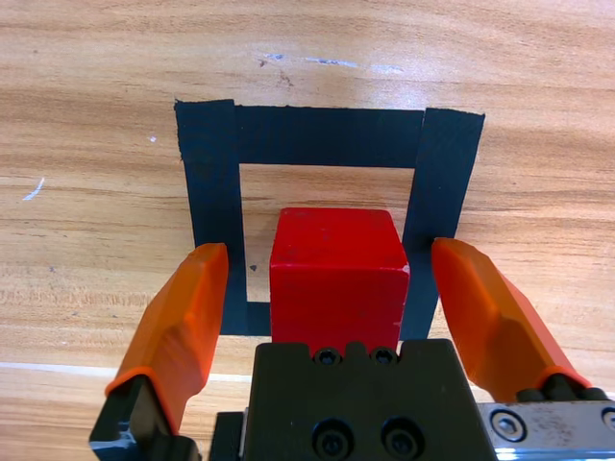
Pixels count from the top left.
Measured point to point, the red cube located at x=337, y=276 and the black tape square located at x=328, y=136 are 0.05 m apart.
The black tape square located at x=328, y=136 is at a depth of 0.13 m.
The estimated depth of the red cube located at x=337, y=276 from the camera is 0.11 m.
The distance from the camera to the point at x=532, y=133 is 0.13 m.
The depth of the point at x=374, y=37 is 0.11 m.
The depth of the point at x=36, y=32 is 0.12 m.
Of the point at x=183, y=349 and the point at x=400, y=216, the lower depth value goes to the point at x=183, y=349.
